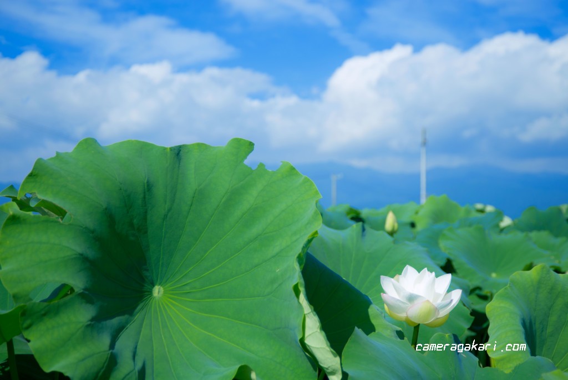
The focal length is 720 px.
Need to know the nearer one: the large green lotus leaf at (x=378, y=263) or the surface at (x=522, y=301).
the surface at (x=522, y=301)
Based on this photo, what's the distance between the large green lotus leaf at (x=378, y=263) and the surface at (x=522, y=301)? Don't use digits.
forty-five centimetres
What's the depth of the white lotus flower at (x=419, y=297) in this frame? Don't use digits.
one hundred sixty-six centimetres
Give the 3D distance separating the white lotus flower at (x=419, y=297) and the surface at (x=523, y=300). Don't use digits.
thirty centimetres
Work out how far the surface at (x=110, y=180) is from the camera's viewpoint. Don't use digits.
one hundred sixty-two centimetres
